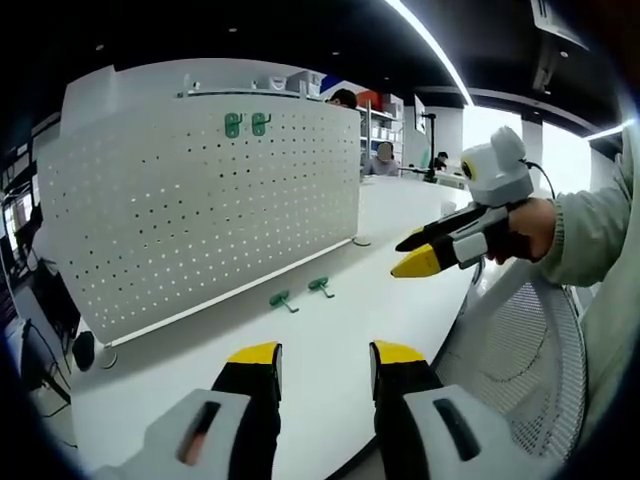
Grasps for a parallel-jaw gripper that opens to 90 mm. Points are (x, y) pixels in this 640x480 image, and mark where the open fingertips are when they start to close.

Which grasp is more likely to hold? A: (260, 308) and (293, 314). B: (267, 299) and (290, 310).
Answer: B

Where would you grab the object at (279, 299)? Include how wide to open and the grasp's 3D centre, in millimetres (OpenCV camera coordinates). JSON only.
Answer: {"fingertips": [[277, 313], [285, 288]], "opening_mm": 70, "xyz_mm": [-76, 102, 374]}

